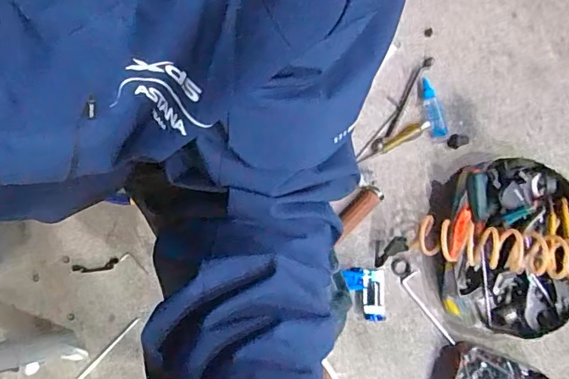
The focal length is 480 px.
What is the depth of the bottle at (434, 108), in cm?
96.9
